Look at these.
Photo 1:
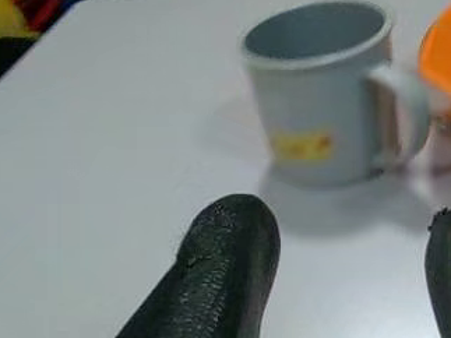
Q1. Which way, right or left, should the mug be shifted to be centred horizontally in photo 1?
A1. left

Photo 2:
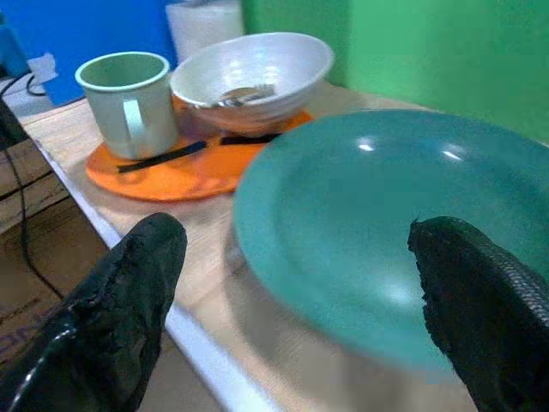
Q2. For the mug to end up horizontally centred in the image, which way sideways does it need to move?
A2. right

